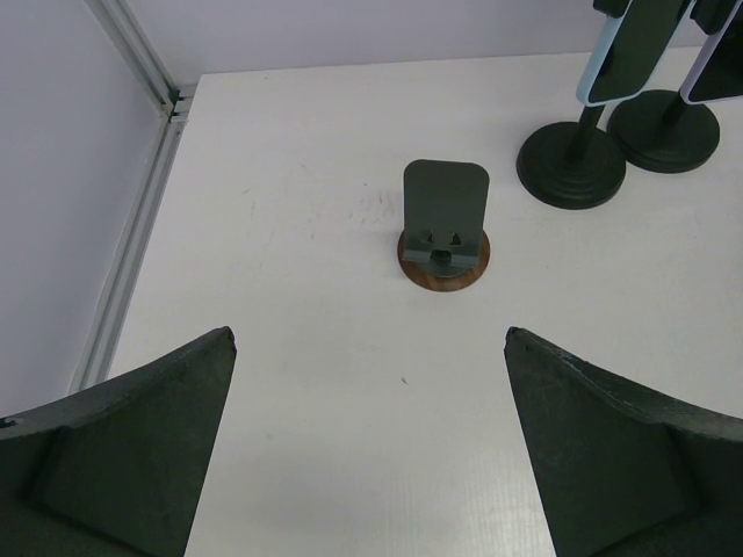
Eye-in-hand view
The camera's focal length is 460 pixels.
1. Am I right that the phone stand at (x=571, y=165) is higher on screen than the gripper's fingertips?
Yes.
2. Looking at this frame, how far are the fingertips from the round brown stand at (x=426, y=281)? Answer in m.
About 0.310 metres.
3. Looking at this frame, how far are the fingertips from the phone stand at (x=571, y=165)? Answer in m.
About 0.420 metres.
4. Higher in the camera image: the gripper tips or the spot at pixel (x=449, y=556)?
The gripper tips.
